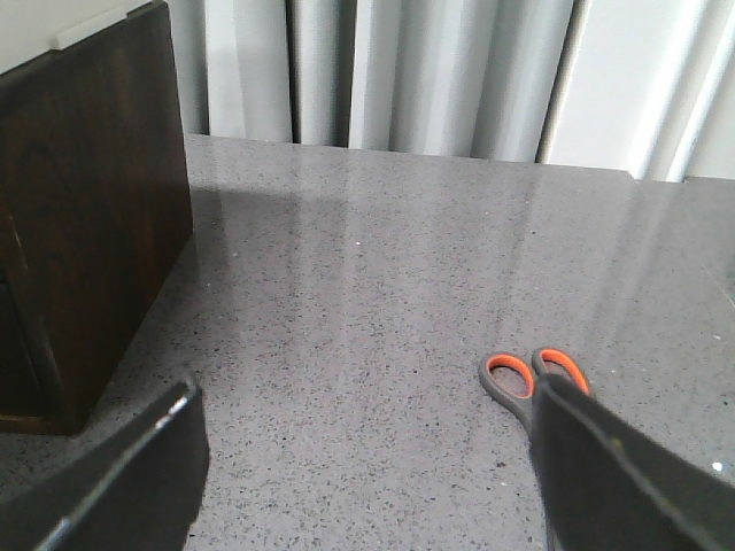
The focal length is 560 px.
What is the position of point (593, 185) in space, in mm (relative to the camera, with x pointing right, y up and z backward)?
(277, 98, -707)

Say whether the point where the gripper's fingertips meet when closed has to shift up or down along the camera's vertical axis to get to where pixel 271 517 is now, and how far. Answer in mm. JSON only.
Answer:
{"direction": "down", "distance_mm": 107}

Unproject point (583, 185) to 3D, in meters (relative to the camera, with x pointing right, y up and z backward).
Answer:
(0.265, 0.097, -0.705)

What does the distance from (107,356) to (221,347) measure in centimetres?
7.6

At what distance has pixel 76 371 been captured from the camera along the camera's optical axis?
1.088 ft

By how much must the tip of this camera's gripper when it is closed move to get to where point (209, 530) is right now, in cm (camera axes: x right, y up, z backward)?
(-8.7, -11.0, -18.3)

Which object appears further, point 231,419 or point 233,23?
point 233,23

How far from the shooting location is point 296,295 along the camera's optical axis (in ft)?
1.56

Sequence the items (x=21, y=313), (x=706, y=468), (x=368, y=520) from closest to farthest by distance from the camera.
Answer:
(x=21, y=313) → (x=368, y=520) → (x=706, y=468)

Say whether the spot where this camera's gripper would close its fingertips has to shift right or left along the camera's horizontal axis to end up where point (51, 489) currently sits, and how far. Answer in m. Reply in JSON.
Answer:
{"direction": "left", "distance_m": 0.043}

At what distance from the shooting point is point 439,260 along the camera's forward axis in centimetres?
53.9

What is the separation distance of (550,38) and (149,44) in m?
0.47

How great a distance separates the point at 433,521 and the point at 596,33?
581 mm

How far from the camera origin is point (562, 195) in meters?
0.68

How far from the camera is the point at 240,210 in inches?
23.25

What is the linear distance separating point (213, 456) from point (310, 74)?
0.51 meters

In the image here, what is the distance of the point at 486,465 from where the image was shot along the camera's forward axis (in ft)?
1.14

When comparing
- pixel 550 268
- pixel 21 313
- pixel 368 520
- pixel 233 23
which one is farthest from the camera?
pixel 233 23

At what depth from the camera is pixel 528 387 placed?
399 millimetres

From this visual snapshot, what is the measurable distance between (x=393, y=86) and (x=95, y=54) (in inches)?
18.04

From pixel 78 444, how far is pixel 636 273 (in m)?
0.49

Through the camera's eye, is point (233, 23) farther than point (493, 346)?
Yes

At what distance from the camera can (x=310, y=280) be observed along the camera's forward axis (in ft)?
1.62

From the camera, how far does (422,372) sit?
1.348 ft

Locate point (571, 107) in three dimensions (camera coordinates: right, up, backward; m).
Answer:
(0.251, 0.196, -0.711)

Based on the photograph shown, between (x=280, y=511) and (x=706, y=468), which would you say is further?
(x=706, y=468)

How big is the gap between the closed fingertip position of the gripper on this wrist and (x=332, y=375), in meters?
0.29
